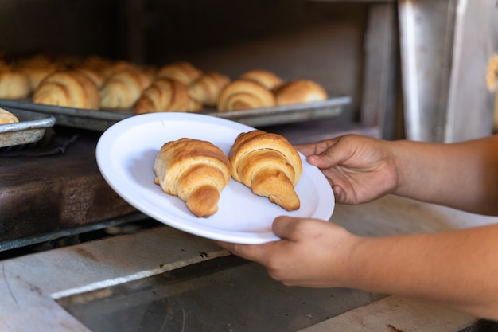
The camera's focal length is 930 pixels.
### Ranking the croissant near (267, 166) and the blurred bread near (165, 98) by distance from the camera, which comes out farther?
The blurred bread.

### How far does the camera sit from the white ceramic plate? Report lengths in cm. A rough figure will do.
95 cm.

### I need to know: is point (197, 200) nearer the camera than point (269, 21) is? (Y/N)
Y.

